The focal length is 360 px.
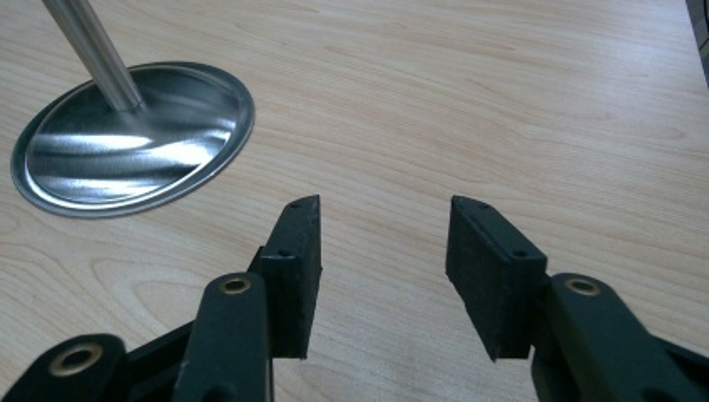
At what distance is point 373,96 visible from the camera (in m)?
0.25

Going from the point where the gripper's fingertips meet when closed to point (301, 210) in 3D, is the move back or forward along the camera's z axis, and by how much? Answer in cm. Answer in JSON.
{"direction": "back", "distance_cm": 1.8}

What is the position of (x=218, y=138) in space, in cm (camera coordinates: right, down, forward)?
(-8.3, -3.9, 22.3)

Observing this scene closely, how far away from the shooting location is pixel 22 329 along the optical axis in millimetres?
157

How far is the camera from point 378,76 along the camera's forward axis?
26.8 cm

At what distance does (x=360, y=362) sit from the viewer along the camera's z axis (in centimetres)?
14.8

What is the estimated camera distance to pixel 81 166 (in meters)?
0.21

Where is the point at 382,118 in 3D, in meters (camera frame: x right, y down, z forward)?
(0.019, -0.055, 0.240)

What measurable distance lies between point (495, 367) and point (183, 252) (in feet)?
0.50

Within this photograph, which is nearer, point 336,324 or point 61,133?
point 336,324

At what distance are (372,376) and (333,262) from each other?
2.12 inches

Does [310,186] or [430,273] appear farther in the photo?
[310,186]

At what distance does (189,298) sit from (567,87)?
27.7cm

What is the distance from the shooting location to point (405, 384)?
0.469 ft

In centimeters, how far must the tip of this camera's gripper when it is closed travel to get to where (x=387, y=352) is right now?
6.6

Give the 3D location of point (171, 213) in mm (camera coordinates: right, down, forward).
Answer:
(-98, 6, 194)

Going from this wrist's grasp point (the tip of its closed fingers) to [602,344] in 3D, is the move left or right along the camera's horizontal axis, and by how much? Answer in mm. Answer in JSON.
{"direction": "right", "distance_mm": 28}

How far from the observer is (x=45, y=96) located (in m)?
0.26

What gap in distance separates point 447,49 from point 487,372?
0.24 metres

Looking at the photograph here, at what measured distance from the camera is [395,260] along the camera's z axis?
176 mm

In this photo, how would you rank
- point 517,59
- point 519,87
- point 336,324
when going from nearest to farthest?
point 336,324, point 519,87, point 517,59

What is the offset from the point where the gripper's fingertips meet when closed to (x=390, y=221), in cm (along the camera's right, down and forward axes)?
(1.1, 0.2, 7.8)

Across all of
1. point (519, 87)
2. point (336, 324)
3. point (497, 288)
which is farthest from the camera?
point (519, 87)

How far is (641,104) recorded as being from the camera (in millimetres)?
246

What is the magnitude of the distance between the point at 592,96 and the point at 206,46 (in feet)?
0.97

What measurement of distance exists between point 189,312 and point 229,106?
139mm

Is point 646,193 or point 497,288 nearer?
point 497,288
